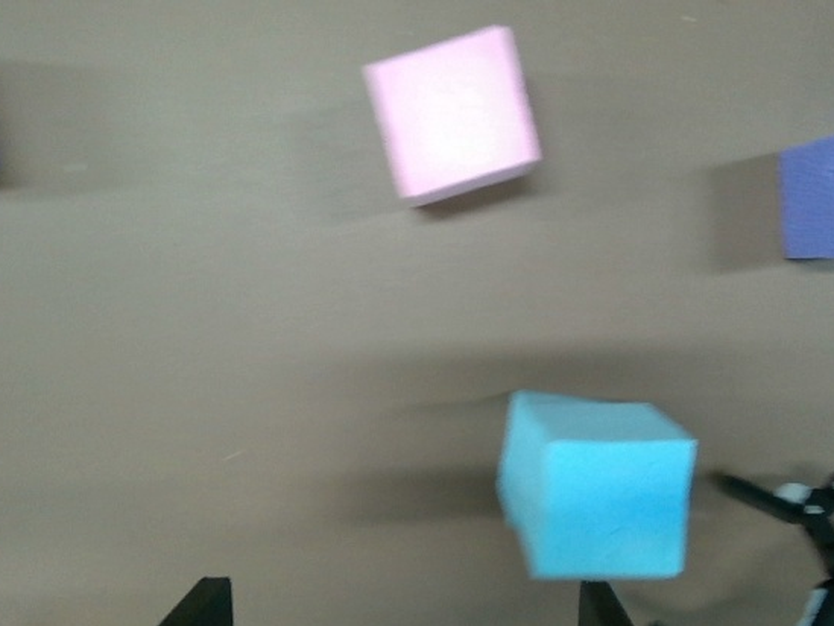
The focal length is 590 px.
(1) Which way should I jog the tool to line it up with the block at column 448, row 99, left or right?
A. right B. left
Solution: A
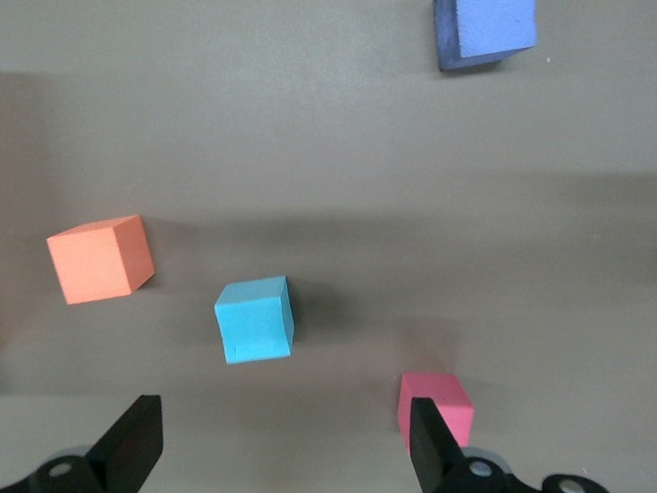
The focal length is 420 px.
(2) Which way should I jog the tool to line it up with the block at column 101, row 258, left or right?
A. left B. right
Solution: A
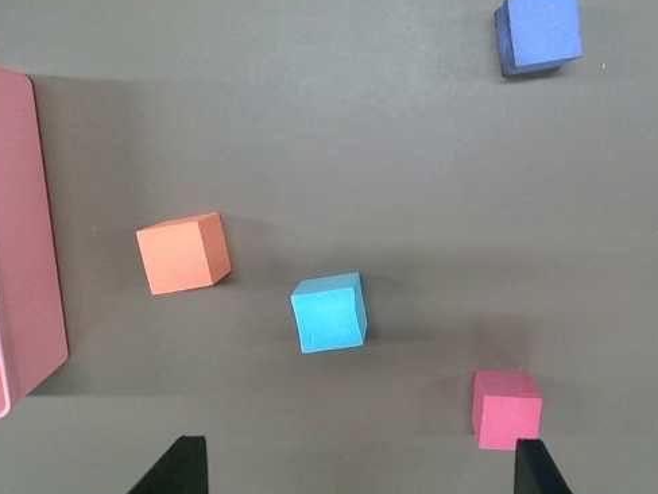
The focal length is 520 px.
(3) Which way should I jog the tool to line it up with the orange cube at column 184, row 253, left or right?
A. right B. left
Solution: B
